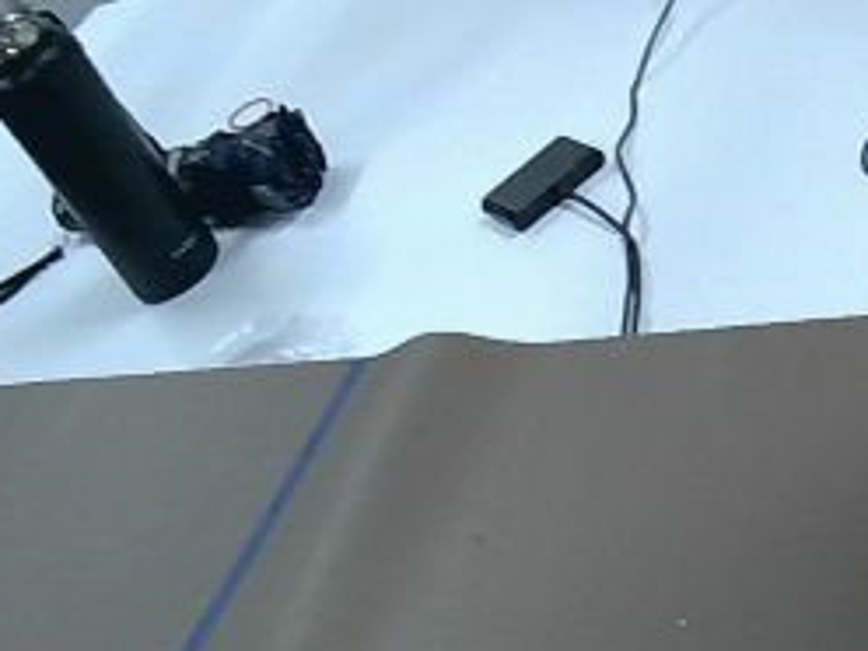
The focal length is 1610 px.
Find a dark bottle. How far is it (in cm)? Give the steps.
Pixel: (50, 92)
Edges: (41, 166), (119, 107)
Apparent size = √((119 - 41)² + (166 - 107)²) = 98 px
Physical size ≈ 6.4 cm
Depth = focal length × physical size / apparent size = 1610 × 6.4 / 98 = 105.1 cm
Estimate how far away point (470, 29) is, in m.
1.222
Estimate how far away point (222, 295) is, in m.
1.106
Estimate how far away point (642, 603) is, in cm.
58.2
